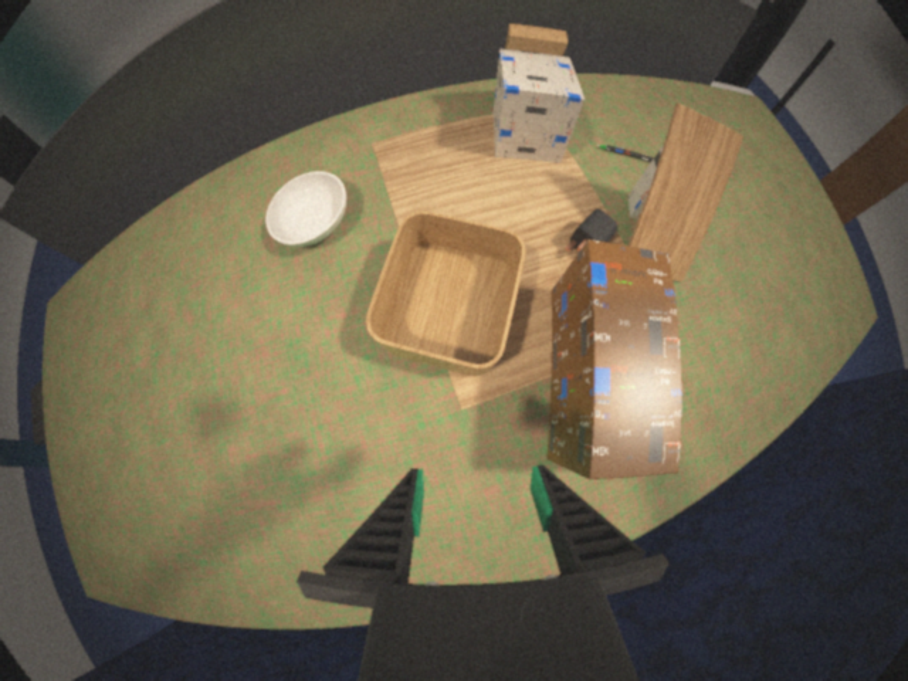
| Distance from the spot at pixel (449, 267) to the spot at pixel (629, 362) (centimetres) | 21.9 |
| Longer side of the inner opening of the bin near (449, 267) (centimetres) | 13.1 |
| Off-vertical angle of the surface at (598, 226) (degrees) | 89 |
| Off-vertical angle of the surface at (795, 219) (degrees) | 90 |
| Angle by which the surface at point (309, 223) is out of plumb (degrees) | 90 |
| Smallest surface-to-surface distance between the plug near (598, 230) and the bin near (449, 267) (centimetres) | 6.6 |
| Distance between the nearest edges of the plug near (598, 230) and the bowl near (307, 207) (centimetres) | 25.9 |
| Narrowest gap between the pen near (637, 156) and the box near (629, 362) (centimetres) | 23.8 |
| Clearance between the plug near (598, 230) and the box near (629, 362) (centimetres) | 3.2 |
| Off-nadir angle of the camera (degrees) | 12 |
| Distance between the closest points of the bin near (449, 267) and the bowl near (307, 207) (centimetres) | 8.6 |
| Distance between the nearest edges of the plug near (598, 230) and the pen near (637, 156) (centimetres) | 15.0 |
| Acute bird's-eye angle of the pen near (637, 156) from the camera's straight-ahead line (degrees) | 82 |
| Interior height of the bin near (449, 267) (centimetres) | 6.3 |
